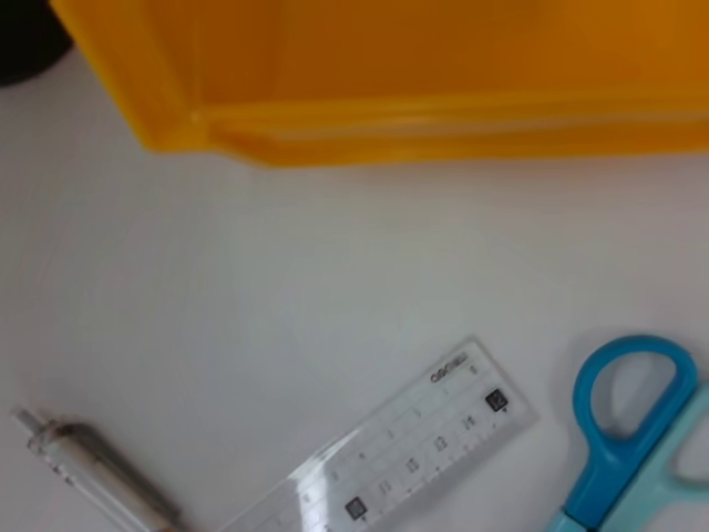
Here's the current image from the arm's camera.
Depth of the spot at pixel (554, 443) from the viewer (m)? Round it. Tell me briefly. About 0.19 m from the camera.
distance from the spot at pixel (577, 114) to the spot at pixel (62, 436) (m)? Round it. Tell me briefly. Straight line: 0.17 m.
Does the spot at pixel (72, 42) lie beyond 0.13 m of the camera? Yep.
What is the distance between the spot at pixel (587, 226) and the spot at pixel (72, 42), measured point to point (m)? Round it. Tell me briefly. Looks like 0.17 m.
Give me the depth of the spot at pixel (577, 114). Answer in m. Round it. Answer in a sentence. It's 0.14 m away.
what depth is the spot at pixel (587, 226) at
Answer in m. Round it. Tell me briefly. About 0.19 m.
